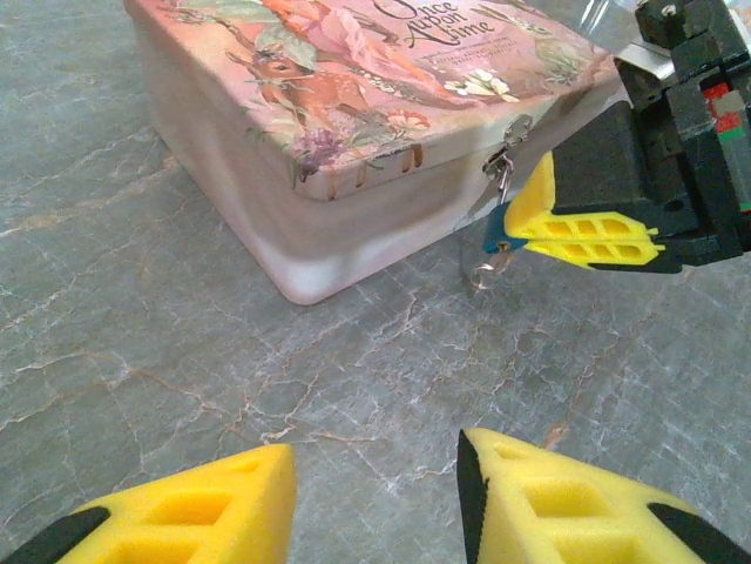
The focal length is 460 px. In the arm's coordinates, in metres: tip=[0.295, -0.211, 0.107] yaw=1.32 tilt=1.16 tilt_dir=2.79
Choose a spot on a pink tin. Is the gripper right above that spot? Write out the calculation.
Pink tin: pixel (335, 123)
Where the gripper would land: (318, 547)
Offset right in the picture ≈ -0.014 m, ignoring height (the point only appears right of the landing spot because of the viewpoint)
Offset up in the picture ≈ 0.132 m
Picture right, in the arm's axes = (cos(yaw), sin(yaw)) = (cos(1.32), sin(1.32)) = (0.248, 0.969)
Picture up, in the arm's axes = (-sin(yaw), cos(yaw)) = (-0.969, 0.248)
Move = offset right · picture right + offset up · picture up = -0.014 · (0.248, 0.969) + 0.132 · (-0.969, 0.248) = (-0.131, 0.019) m
Target = tip + move = (0.295, -0.211) + (-0.131, 0.019) = (0.164, -0.192) m
Distance to move = √((-0.131)² + 0.019²) = 0.132 m
Lined up (within 0.02 m)? 0.132 ≥ 0.02, so no
